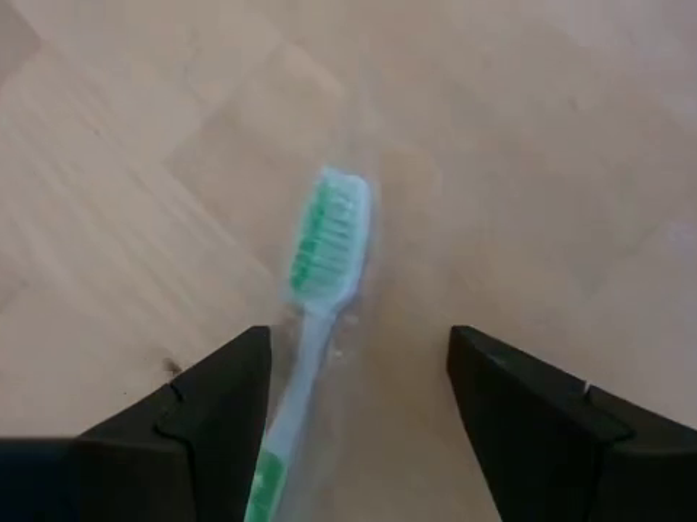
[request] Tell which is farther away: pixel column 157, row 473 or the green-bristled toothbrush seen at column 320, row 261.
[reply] The green-bristled toothbrush seen at column 320, row 261.
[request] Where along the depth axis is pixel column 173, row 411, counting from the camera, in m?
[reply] 0.063 m.
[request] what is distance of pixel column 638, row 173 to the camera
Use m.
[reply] 0.115 m.
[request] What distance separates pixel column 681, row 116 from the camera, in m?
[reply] 0.117 m.
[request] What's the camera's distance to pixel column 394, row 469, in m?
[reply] 0.107 m.
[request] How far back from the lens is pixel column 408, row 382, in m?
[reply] 0.110 m.
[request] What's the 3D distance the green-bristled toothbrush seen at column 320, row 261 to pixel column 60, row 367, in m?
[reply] 0.071 m.
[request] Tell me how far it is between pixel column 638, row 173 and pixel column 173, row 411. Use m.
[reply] 0.114 m.
